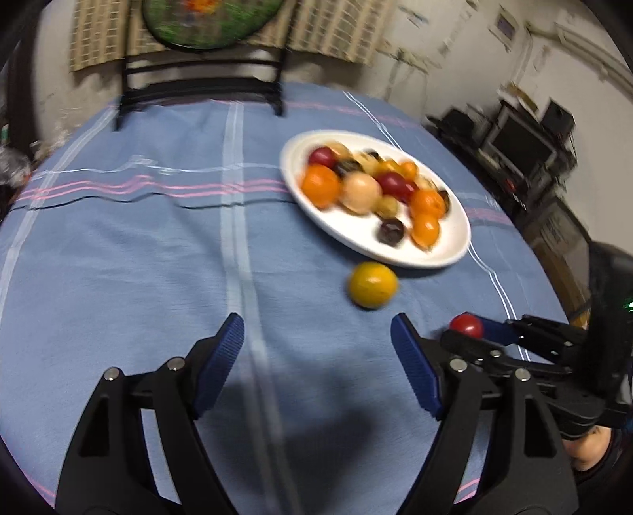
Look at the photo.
> If you traced a finger across the picture starting from its left side, would it hit the yellow fruit at (x=372, y=285) after the red tomato at (x=467, y=324)?
[A] no
[B] yes
[A] no
> If the arm must stay on the far side of the yellow fruit at (x=372, y=285) from the red tomato at (x=467, y=324), which side of the yellow fruit at (x=372, y=285) should it be on, right or left?
[A] right
[B] left
[B] left
